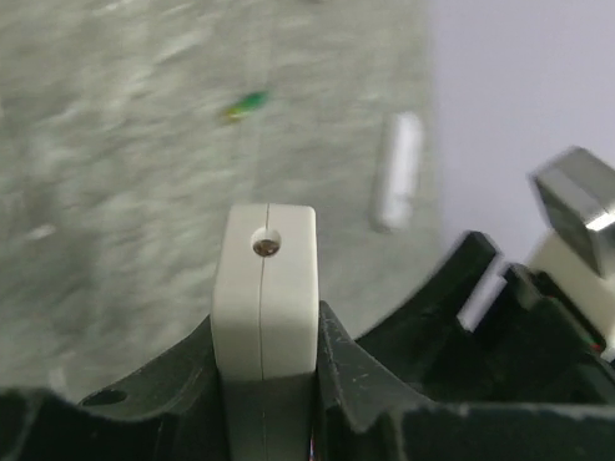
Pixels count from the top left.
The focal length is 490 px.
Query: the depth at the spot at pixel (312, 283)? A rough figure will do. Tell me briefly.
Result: I'd say 3 in.
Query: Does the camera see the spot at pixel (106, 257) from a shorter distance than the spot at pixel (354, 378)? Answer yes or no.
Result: no
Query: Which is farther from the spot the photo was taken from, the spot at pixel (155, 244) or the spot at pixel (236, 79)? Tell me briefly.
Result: It would be the spot at pixel (236, 79).
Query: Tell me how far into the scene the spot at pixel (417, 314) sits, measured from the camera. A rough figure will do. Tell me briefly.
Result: Roughly 10 in from the viewpoint.
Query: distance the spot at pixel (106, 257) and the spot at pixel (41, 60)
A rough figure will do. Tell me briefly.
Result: 4 in
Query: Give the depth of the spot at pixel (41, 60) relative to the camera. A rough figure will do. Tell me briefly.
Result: The depth is 9 in.
